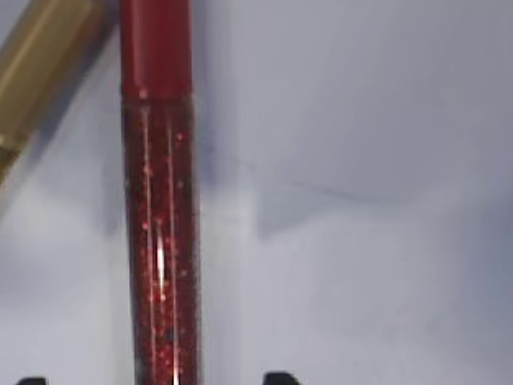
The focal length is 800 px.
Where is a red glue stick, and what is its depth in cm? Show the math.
Position in the image: (163, 246)
Edge pixels: (126, 221), (195, 219)
Apparent size = √((195 − 126)² + (221 − 219)²) = 69 px
Actual size ≈ 1.4 cm
Distance from the camera = focal length × actual size / apparent size = 800 × 1.4 / 69 = 16.2 cm
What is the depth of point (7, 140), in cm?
15.5
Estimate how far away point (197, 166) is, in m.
0.162
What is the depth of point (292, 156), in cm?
16.3
